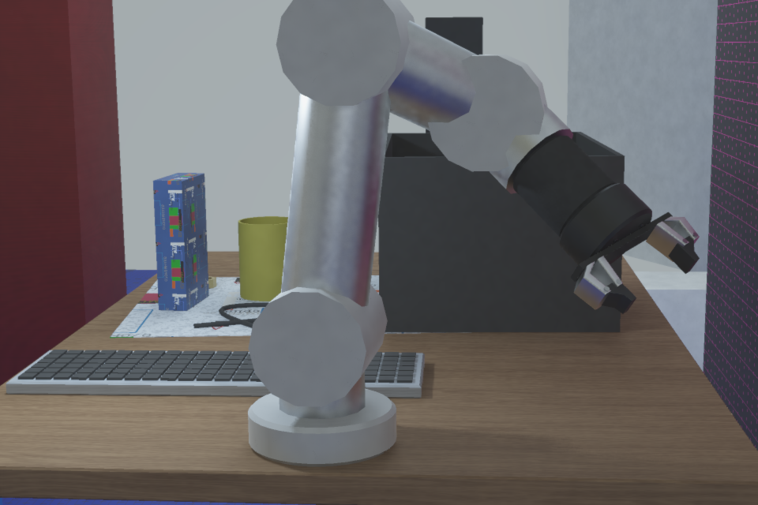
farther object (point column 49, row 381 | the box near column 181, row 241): box near column 181, row 241
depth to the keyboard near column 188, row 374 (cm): 123
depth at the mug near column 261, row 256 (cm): 164
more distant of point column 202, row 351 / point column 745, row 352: point column 745, row 352
